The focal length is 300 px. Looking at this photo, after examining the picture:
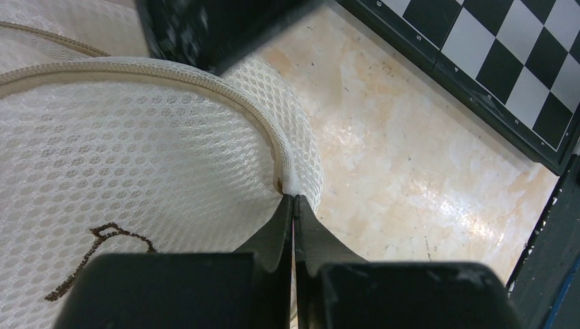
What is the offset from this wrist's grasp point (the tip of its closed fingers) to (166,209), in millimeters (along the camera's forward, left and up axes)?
(-12, 60, -1)

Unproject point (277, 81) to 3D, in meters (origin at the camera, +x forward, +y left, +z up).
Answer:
(0.174, 0.010, 0.048)

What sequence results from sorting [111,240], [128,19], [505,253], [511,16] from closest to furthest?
[111,240]
[128,19]
[511,16]
[505,253]

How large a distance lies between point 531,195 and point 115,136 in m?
0.33

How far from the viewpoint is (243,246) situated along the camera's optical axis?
8.5cm

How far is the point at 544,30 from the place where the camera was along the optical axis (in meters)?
0.23

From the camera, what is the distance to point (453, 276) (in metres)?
0.03

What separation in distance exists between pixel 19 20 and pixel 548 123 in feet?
1.16

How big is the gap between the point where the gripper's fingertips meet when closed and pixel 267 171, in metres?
0.02

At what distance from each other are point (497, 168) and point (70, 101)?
0.29 metres

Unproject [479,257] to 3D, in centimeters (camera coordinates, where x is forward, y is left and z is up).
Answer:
(25.3, -15.9, -8.0)

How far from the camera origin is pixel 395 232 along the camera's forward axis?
22.4 cm

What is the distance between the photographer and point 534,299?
0.906 feet

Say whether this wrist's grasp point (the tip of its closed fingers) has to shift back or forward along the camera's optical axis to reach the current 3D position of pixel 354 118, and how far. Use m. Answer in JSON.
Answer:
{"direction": "forward", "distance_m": 0.057}

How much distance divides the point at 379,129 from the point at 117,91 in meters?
0.16

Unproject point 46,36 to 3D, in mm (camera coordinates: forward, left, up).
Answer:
(143, 122, 63)

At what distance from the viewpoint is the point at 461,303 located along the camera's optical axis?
3.0 cm

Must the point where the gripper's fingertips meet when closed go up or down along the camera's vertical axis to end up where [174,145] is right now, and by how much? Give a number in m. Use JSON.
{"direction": "up", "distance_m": 0.027}

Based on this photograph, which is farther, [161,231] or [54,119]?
[161,231]

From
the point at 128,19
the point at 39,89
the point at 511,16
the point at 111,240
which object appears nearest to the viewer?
the point at 39,89

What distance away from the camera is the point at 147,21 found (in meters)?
0.10

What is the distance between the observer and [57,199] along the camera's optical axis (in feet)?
0.38

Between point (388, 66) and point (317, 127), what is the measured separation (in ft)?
0.23

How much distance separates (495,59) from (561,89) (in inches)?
2.98

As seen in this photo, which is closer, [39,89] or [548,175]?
[39,89]

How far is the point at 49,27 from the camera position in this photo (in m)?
0.14

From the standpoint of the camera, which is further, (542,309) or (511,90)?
(542,309)
